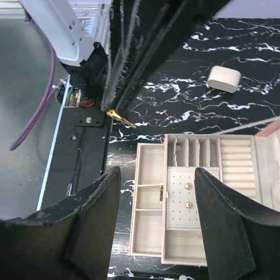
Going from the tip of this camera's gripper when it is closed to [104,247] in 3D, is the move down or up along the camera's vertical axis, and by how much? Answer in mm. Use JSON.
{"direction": "down", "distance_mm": 27}

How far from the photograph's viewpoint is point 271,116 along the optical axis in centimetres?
50.9

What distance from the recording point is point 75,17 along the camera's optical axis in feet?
1.30

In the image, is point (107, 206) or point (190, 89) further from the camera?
point (190, 89)

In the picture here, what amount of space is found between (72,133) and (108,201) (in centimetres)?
47.1

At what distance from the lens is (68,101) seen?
597mm

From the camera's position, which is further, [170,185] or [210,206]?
[170,185]

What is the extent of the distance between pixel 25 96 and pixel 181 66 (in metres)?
0.41

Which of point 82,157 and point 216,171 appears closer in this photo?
point 216,171

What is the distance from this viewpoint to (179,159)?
0.43m

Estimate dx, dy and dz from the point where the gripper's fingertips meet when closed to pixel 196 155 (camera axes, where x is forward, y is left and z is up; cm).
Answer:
(27.9, -9.7, -0.8)

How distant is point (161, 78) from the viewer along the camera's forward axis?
58.6cm

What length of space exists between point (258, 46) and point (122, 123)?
0.42 metres

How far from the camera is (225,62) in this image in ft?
1.90

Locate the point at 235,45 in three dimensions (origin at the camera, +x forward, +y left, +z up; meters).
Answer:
(0.595, -0.257, 0.254)

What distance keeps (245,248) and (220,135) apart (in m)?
0.39

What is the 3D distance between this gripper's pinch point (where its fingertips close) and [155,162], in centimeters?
34.7

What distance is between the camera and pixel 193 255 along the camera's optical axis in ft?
1.28

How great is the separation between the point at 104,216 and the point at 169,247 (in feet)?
1.13

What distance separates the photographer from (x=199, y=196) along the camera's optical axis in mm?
125

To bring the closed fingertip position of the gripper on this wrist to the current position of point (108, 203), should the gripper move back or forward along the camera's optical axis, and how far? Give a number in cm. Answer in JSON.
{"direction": "back", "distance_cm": 3.8}

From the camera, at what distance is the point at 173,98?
560mm

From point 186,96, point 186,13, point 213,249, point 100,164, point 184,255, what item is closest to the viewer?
point 213,249

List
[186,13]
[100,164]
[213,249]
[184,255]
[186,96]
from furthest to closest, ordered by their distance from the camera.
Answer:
[186,96], [100,164], [184,255], [186,13], [213,249]

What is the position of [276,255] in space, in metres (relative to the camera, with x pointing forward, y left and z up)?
(0.049, -0.031, -0.026)

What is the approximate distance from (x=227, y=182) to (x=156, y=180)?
147mm

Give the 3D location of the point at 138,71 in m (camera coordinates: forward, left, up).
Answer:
(0.142, 0.001, 0.042)
